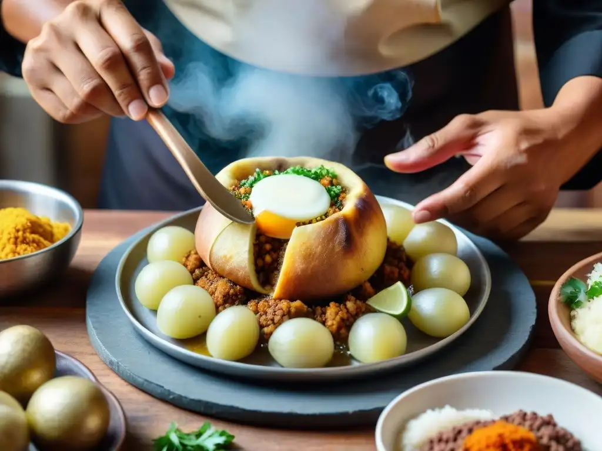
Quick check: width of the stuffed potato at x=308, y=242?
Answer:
about 15 centimetres
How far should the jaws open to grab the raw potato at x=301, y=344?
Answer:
about 5 centimetres
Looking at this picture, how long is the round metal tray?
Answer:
about 26 centimetres
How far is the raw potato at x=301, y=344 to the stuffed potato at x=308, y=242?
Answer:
about 9 centimetres
